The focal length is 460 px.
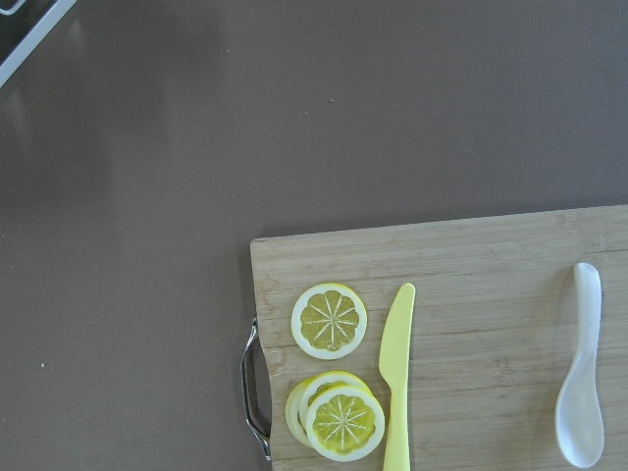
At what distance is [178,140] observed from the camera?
361 mm

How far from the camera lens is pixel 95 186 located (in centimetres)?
36.5

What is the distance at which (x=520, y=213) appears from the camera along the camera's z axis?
0.357 metres

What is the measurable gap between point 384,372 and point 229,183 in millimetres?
190

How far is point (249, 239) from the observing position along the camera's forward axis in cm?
36.3

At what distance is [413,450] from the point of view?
1.153 ft

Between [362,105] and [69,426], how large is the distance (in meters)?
0.353

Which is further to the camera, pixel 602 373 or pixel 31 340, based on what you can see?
pixel 31 340

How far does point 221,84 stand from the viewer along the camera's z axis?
0.358 metres

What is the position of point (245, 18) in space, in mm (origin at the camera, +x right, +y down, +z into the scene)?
(-54, -172, 356)

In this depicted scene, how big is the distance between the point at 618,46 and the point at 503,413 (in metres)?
0.296

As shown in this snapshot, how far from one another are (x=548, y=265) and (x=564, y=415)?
4.52 inches

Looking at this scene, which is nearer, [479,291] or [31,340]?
[479,291]

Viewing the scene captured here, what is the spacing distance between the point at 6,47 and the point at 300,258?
284 millimetres

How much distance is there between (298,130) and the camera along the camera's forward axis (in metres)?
0.358

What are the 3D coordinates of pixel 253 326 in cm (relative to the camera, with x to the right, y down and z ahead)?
(-4.8, 7.0, 36.3)

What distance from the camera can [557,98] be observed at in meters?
0.352

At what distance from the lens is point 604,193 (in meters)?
0.355

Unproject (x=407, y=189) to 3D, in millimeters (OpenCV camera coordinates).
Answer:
(73, -38, 358)

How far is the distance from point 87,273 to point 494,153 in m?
0.336
